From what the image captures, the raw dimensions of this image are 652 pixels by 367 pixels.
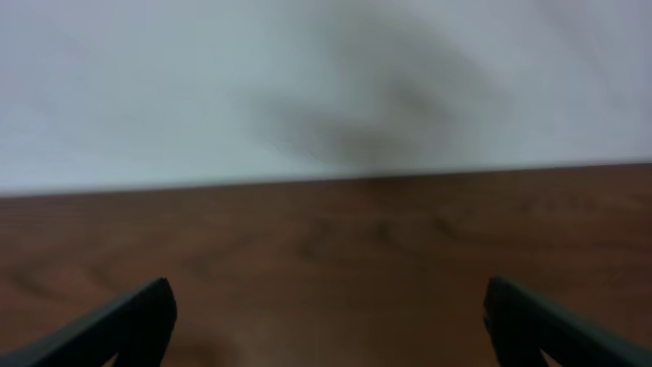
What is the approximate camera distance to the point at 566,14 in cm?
32.9

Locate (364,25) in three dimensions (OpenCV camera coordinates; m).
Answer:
(0.041, -0.155, 0.328)

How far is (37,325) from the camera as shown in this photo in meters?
0.36

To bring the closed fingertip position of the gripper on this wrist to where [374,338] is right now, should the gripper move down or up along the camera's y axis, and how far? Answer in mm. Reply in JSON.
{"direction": "down", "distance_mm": 137}

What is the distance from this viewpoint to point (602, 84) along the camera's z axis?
1.241 feet

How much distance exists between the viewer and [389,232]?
1.348 ft

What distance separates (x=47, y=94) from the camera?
35.5 cm

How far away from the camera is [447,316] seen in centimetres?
37.0

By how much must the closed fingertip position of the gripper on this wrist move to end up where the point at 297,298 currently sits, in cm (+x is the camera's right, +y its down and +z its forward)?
(-2.8, 9.8, 28.2)

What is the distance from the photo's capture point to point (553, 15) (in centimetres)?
33.0

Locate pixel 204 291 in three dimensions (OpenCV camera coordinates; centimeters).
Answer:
(-13.7, 12.6, 38.0)

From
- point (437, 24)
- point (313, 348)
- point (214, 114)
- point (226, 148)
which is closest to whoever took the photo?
point (437, 24)

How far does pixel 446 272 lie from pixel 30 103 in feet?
1.67

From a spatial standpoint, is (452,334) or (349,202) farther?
(349,202)

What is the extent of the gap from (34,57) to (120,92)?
3.21 inches

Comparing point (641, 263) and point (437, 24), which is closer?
point (437, 24)

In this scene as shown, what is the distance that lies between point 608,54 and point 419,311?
35.0 centimetres

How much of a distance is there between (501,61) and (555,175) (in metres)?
0.20

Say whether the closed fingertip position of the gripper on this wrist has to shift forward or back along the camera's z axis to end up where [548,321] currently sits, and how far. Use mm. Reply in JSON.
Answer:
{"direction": "back", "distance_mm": 26}

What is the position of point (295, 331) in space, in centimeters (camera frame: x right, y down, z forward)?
(-3.0, 16.5, 36.2)

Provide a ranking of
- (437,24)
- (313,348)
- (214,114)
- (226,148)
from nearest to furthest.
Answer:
(437,24), (313,348), (214,114), (226,148)

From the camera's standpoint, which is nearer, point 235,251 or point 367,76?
point 367,76

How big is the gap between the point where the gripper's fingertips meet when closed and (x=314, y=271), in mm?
304

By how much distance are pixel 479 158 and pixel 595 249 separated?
0.17 metres

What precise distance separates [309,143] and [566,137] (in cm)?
33.1

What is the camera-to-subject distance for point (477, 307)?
374mm

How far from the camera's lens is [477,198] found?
1.417 feet
